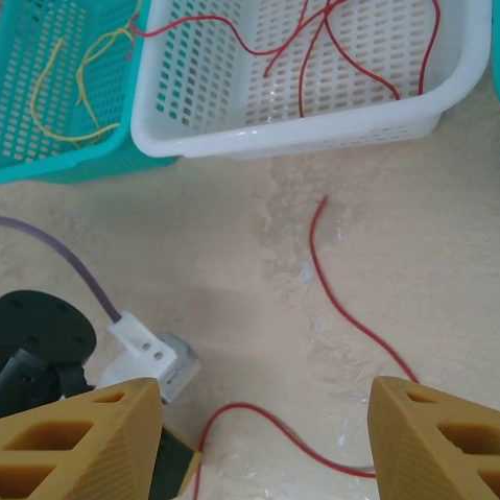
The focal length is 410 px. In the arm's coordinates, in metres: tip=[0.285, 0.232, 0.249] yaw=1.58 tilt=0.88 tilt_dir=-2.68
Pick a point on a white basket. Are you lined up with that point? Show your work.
White basket: at (286, 135)
Spot straight below the gripper: (421, 380)
Error right in the image ≈ -0.052 m
Error up in the image ≈ 0.153 m
Image right, in the arm's axes = (cos(yaw), sin(yaw)) = (cos(1.58), sin(1.58)) = (-0.009, 1.000)
Image up, in the arm's axes = (-sin(yaw), cos(yaw)) = (-1.000, -0.009)
Move = error right · image right + error up · image up = -0.052 · (-0.009, 1.000) + 0.153 · (-1.000, -0.009) = (-0.153, -0.053) m
Goal = tip + move = (0.285, 0.232) + (-0.153, -0.053) = (0.132, 0.179) m
Distance to move = √((-0.153)² + (-0.053)²) = 0.162 m
Lined up (within 0.02 m)? 0.162 ≥ 0.02, so no
